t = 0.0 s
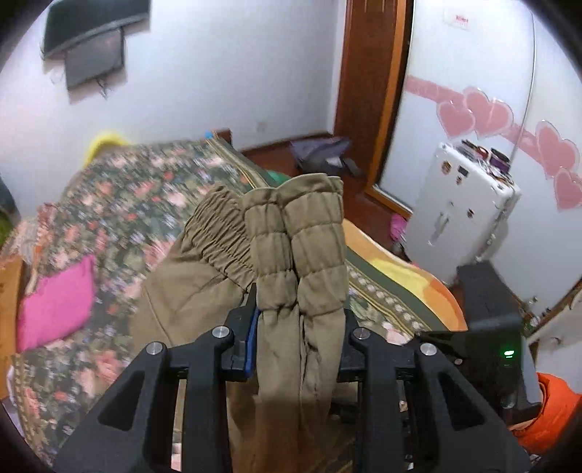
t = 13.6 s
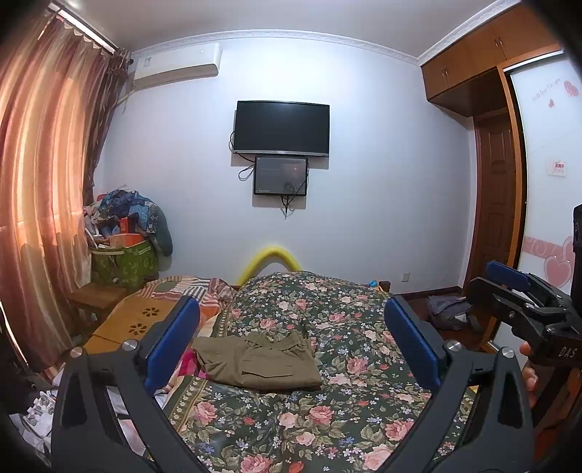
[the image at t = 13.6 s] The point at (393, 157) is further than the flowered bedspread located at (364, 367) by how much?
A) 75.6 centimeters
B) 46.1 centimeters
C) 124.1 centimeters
C
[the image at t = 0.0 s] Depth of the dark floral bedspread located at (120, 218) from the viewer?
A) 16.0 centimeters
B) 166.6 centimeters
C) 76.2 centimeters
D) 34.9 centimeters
D
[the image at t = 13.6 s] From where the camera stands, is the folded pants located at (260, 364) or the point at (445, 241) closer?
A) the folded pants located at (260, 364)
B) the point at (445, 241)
A
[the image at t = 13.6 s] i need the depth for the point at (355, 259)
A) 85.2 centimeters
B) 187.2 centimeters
B
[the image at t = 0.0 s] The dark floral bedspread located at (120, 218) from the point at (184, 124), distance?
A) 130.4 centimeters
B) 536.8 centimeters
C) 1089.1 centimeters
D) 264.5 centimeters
A
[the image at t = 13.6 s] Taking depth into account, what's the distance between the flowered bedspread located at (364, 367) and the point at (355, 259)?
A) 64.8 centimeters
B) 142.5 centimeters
B
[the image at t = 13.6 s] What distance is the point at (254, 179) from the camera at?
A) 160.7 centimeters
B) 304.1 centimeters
A
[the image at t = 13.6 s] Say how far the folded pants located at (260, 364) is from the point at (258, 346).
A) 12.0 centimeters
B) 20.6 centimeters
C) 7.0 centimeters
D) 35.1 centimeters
C
